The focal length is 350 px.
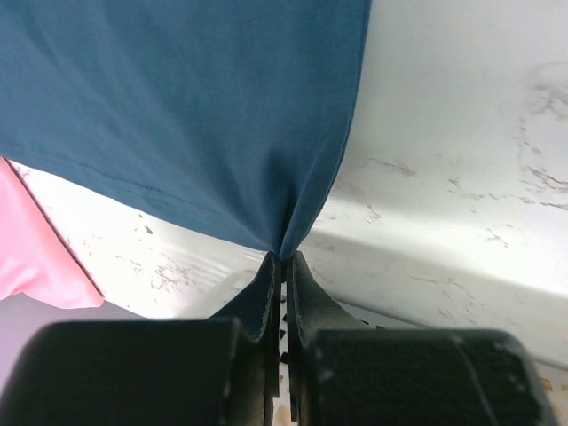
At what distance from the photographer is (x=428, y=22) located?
0.116 metres

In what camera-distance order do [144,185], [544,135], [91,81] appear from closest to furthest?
[544,135], [91,81], [144,185]

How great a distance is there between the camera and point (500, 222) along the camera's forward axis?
15.1 cm

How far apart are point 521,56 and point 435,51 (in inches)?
1.04

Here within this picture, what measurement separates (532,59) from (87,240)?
371 millimetres

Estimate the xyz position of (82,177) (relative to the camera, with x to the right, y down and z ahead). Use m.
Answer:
(-0.158, -0.028, 0.265)

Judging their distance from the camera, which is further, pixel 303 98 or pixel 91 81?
pixel 91 81

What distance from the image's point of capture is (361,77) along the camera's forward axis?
0.136 meters

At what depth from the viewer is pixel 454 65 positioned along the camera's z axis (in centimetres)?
12.0

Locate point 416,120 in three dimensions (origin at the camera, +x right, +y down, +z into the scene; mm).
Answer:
(51, -37, 138)

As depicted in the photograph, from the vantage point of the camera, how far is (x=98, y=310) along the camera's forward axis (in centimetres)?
47.2

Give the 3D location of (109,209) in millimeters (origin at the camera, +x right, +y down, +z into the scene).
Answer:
(-149, -4, 287)

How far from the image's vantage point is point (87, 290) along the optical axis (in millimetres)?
404

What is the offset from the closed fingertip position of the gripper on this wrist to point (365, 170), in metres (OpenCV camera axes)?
(0.037, -0.039, 0.013)

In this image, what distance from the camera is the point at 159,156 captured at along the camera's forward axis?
209mm

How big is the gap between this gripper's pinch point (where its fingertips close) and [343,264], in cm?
7.1

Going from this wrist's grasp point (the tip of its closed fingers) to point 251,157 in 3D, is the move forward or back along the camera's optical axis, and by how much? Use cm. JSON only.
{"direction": "forward", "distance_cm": 2.9}

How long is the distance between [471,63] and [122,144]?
19.5 centimetres

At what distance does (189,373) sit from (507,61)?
13.2cm

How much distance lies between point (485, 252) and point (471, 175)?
4.4 centimetres

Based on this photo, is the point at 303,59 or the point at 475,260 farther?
the point at 475,260

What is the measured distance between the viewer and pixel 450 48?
118 millimetres

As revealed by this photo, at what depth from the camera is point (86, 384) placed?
3.1 centimetres

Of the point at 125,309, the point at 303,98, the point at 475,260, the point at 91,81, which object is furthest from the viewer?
the point at 125,309

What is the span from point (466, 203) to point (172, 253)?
0.225 m

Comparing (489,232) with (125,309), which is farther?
(125,309)

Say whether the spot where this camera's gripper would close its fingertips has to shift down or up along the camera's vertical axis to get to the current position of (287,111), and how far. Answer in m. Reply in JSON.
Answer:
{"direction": "up", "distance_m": 0.064}
